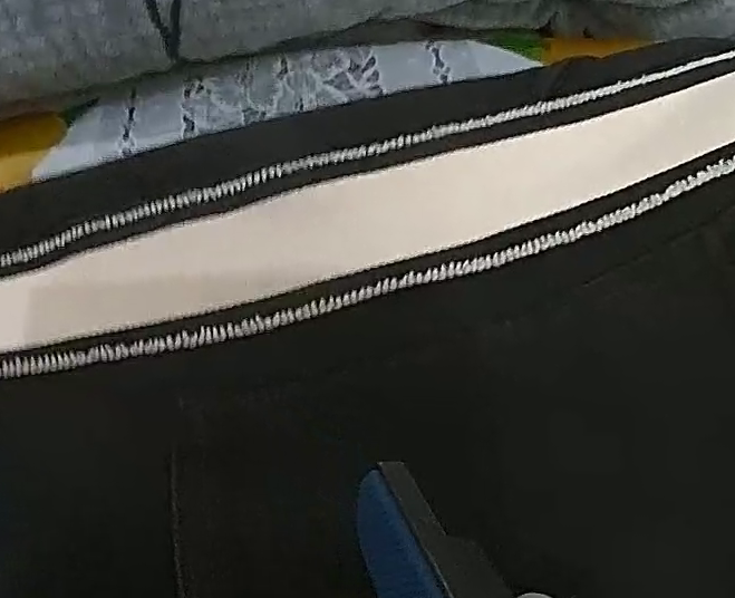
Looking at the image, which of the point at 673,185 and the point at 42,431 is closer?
the point at 42,431

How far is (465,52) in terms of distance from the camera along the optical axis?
248mm

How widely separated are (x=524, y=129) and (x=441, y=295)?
0.196 ft

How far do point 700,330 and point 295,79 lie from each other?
0.558ft

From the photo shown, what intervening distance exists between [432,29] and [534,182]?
101 mm

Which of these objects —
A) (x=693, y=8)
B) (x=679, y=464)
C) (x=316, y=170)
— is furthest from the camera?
(x=693, y=8)

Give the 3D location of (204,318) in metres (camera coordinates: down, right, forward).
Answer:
(0.005, -0.041, 0.170)

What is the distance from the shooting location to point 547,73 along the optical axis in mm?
203

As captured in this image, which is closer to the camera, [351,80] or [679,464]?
[679,464]

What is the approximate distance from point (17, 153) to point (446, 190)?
0.166m

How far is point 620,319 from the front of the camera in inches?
6.12

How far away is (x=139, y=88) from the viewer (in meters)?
0.250

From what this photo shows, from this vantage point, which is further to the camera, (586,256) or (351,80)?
(351,80)

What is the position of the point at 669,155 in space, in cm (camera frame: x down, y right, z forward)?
(-3.9, 8.8, 18.1)

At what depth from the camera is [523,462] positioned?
13.6 cm

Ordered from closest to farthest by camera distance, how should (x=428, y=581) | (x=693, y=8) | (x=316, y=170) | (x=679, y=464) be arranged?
(x=428, y=581) → (x=679, y=464) → (x=316, y=170) → (x=693, y=8)

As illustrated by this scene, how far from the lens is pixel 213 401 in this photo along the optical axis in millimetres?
153

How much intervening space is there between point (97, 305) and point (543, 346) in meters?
0.115

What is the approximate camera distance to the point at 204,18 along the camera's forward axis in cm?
21.2

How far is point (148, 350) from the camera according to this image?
16.4 centimetres

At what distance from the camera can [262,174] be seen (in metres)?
0.192

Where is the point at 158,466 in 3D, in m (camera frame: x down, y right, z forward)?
(0.037, -0.044, 0.142)

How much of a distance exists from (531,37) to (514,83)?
2.40 inches
